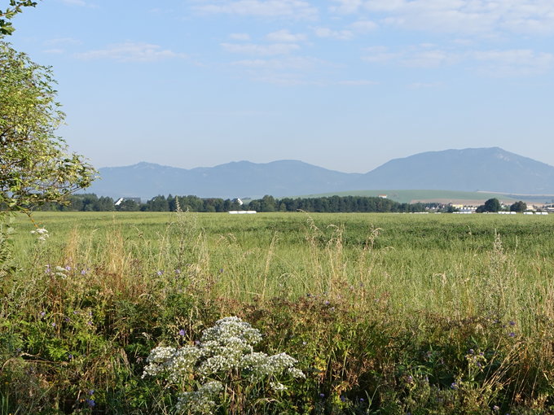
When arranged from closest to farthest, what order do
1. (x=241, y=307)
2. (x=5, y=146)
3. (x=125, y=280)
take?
(x=241, y=307), (x=125, y=280), (x=5, y=146)

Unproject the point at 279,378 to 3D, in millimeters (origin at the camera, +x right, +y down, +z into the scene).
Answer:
(25, 1288, 4236)

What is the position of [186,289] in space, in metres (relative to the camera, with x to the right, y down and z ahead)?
(-0.91, 0.84, 5.81)

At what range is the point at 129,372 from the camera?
4.66m

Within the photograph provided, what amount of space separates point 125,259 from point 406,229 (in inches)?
670

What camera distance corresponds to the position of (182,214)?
23.3 ft

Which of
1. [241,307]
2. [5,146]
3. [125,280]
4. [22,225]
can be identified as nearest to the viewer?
[241,307]

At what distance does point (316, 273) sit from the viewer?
6404 millimetres

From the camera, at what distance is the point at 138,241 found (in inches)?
475

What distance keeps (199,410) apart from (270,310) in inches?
63.5

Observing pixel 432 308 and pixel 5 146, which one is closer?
pixel 432 308

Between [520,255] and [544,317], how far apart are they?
871cm

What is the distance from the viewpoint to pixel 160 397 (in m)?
4.11

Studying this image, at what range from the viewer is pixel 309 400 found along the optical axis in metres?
3.99

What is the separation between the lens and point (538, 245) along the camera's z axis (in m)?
16.9

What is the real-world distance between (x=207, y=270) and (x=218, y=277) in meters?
0.80

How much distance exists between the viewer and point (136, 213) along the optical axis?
1893 inches

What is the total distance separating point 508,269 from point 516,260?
4.86 m

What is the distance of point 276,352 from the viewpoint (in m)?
4.62

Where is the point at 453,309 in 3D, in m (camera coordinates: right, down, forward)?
(1.75, 1.01, 5.53)

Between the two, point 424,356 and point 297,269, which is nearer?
point 424,356

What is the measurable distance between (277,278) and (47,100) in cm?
569
